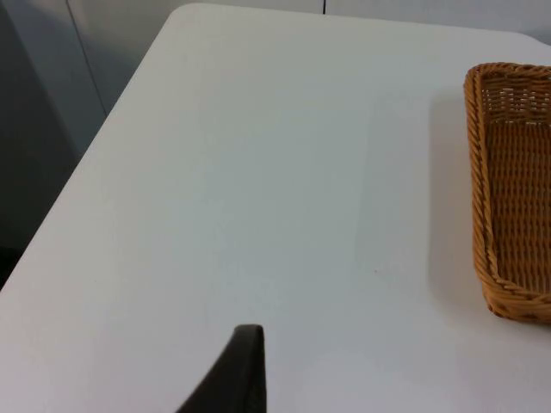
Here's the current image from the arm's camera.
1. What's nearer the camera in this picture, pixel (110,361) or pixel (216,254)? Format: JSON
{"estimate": "pixel (110,361)"}
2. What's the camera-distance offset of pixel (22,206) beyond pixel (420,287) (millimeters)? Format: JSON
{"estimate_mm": 781}
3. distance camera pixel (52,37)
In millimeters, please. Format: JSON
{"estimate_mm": 858}
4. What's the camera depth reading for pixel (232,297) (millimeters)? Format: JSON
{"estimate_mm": 449}
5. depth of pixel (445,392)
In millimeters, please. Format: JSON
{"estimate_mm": 397}
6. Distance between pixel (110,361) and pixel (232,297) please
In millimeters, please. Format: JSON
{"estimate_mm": 108}
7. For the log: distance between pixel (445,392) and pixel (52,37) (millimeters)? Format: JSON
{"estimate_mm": 792}
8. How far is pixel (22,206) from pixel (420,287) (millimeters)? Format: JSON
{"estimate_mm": 1063}
